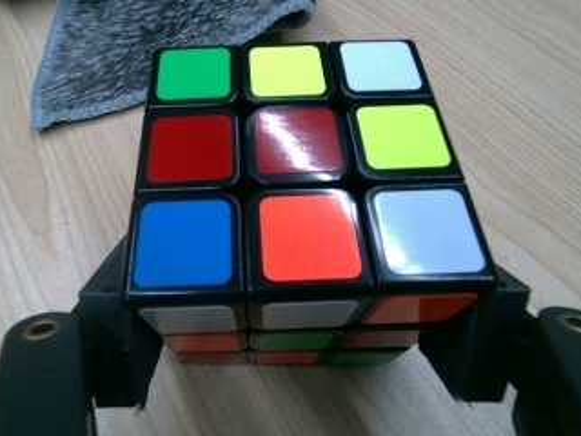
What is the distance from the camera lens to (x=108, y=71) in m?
0.150

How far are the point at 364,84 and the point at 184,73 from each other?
0.123 ft

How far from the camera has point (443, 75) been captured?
0.169m

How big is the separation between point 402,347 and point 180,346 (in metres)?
0.047

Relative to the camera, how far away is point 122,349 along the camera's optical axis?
0.065 metres

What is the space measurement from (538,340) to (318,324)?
1.35 inches

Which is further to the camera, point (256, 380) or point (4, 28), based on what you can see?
point (4, 28)

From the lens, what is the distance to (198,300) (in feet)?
0.200

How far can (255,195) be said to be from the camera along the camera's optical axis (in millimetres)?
69

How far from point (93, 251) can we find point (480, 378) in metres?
0.105

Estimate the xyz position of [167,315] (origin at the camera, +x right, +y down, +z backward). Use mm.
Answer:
(-21, 16, -65)

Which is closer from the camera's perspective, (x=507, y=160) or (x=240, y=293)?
(x=240, y=293)

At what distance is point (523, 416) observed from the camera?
6.9 centimetres

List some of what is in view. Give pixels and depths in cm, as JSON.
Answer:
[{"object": "puzzle cube", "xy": [304, 171], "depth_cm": 7.2}]

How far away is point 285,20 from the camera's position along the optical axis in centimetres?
17.4

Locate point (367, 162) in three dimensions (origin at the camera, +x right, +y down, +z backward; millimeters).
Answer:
(14, -10, -74)

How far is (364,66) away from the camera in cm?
8.5

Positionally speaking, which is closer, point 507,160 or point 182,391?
point 182,391
